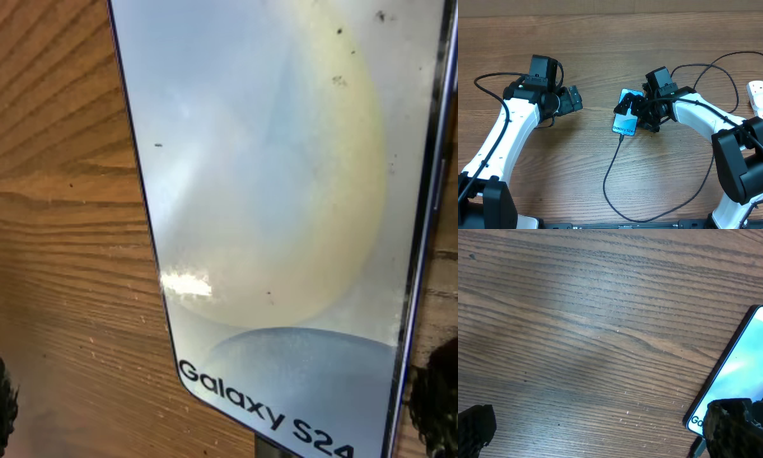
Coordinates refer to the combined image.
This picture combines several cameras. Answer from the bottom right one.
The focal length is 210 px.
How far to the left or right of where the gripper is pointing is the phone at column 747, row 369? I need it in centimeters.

17.6 cm to the right

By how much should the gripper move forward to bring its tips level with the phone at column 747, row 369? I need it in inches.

4.8 in

